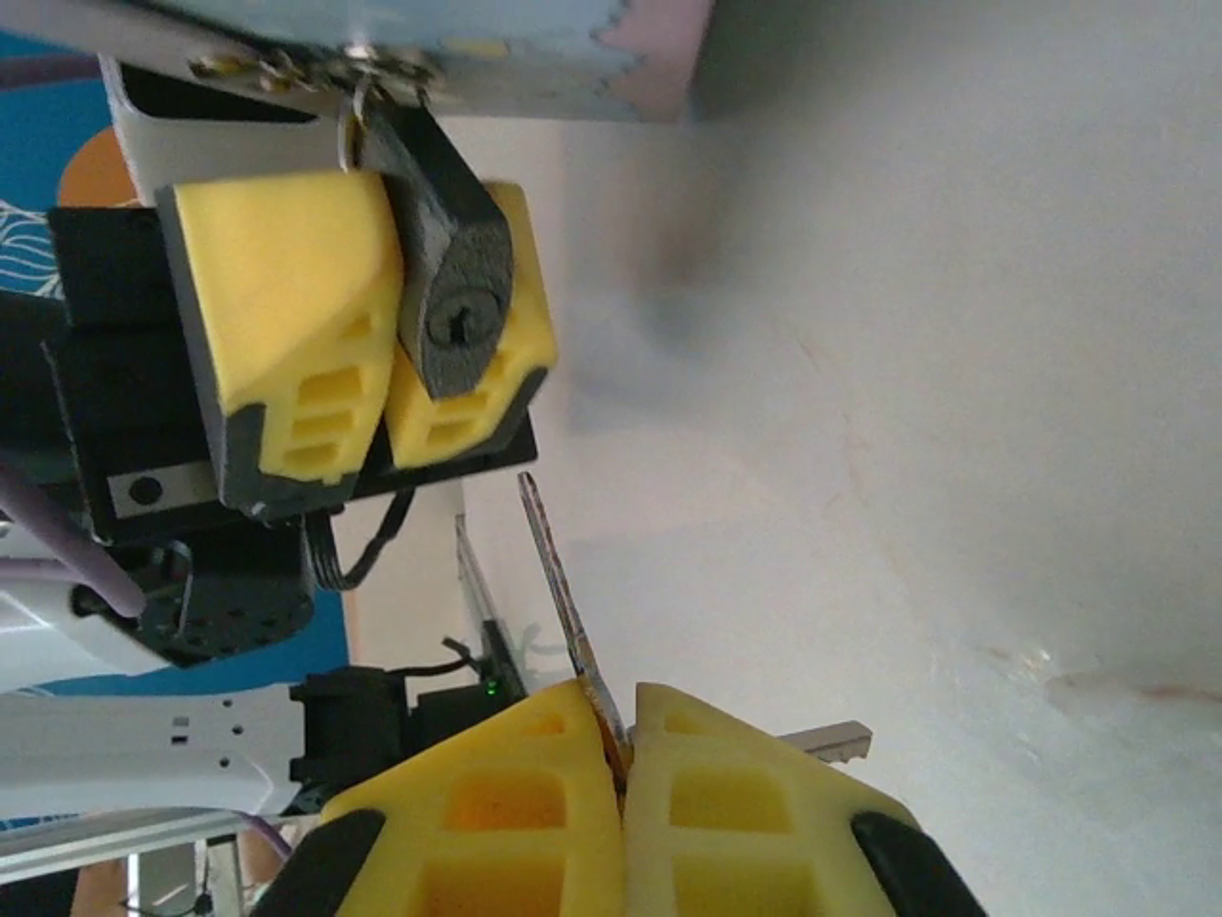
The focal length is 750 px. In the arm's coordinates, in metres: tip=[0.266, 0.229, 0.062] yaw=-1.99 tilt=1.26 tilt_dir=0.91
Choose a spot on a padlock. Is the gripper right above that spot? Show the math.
Padlock: pixel (459, 289)
Spot straight below the gripper: (962, 662)
Gap right in the picture ~ -0.028 m
Gap up in the picture ~ 0.053 m
Picture right, in the arm's axes = (cos(yaw), sin(yaw)) = (cos(-1.99), sin(-1.99)) = (-0.407, -0.913)
Picture up, in the arm's axes = (-sin(yaw), cos(yaw)) = (0.913, -0.407)
Move = gap right * picture right + gap up * picture up = -0.028 * (-0.407, -0.913) + 0.053 * (0.913, -0.407) = (0.060, 0.004) m
Goal = tip + move = (0.266, 0.229) + (0.060, 0.004) = (0.326, 0.233) m
Length of the move = sqrt(0.060**2 + 0.004**2) = 0.060 m
Lined up (within 0.02 m)? 0.060 >= 0.02, so no
